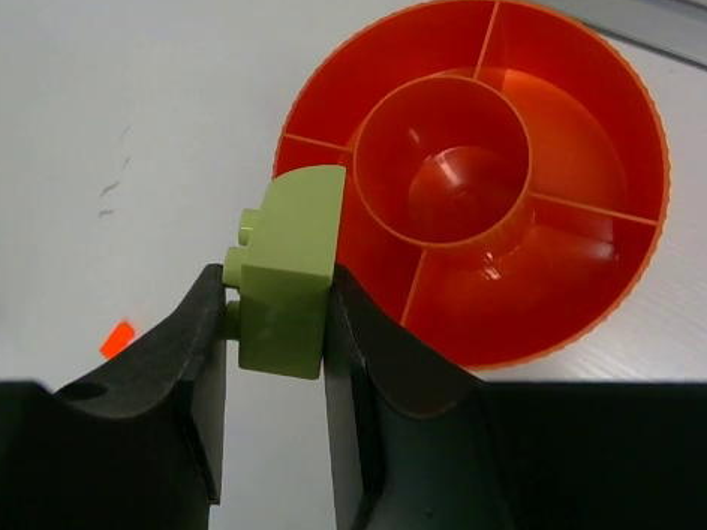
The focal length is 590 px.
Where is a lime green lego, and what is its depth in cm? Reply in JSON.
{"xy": [282, 270], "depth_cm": 12.5}
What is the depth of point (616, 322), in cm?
27.7
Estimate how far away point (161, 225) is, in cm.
38.5
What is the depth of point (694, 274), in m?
0.269
